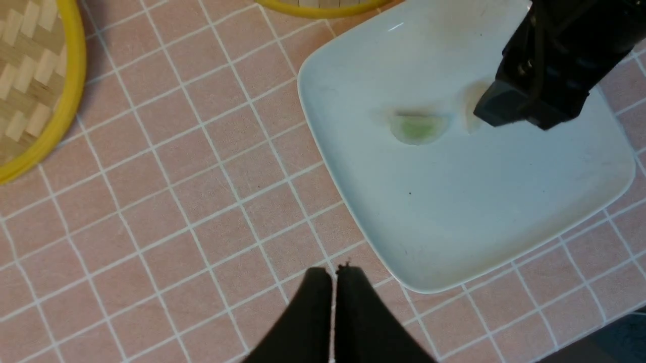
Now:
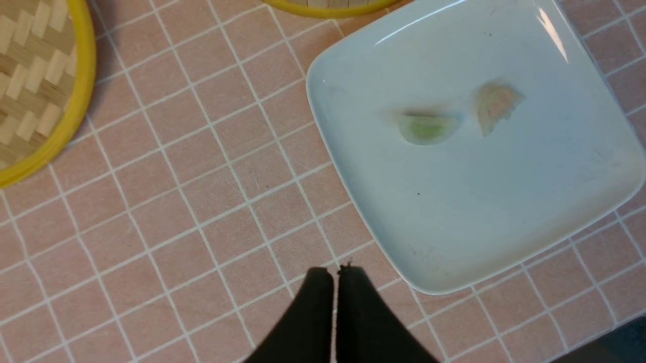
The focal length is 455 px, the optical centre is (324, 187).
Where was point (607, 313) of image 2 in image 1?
[597, 311]
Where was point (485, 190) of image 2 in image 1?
[476, 189]
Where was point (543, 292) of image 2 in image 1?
[533, 290]
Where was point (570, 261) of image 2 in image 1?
[560, 260]
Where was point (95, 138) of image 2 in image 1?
[85, 139]
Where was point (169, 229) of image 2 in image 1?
[160, 230]
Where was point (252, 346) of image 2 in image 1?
[244, 346]
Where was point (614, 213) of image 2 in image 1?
[604, 211]
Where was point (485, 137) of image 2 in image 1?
[475, 136]
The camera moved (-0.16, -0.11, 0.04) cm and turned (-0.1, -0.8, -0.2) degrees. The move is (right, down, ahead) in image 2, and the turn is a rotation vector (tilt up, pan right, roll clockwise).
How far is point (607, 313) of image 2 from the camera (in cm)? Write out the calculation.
Same point in image 1: (597, 311)
Lens distortion: small
With the camera's turn undone = (597, 311) rotated by (0.1, 0.8, 0.2) degrees = (605, 312)
Shift in x = 605 − 607 = -2 px, too small to triangulate
Depth ≈ 39.3 cm
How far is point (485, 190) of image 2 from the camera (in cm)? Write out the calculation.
Same point in image 1: (476, 189)
Lens distortion: small
With the camera's turn undone = (476, 189) rotated by (0.1, 0.8, 0.2) degrees = (483, 189)
Shift in x = 483 − 485 = -2 px, too small to triangulate
Depth ≈ 39.9 cm
